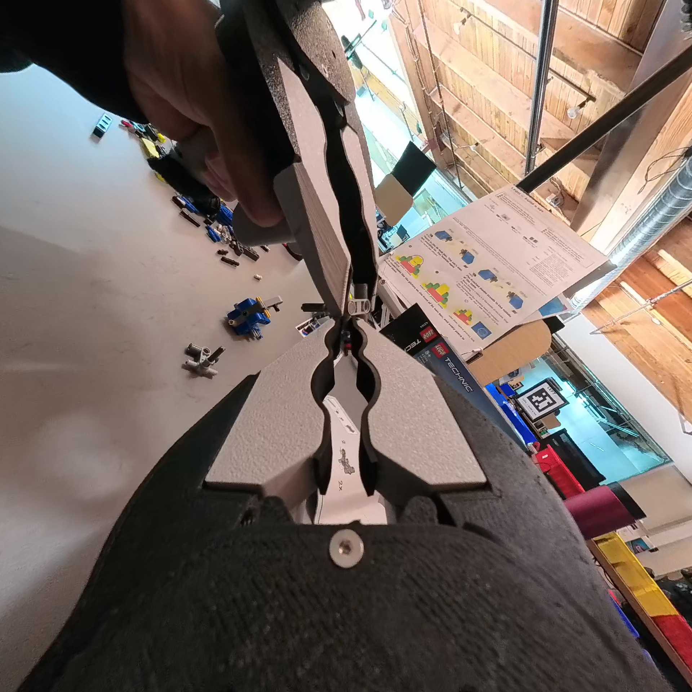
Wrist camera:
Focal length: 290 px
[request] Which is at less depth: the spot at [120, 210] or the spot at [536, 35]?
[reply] spot at [120, 210]
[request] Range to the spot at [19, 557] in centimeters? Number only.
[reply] 10.8
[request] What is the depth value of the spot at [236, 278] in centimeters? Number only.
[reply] 35.9
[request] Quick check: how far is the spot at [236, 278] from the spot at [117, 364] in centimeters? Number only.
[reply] 20.3
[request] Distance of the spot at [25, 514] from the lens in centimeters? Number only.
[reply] 11.5
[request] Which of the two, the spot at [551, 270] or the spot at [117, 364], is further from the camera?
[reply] spot at [551, 270]
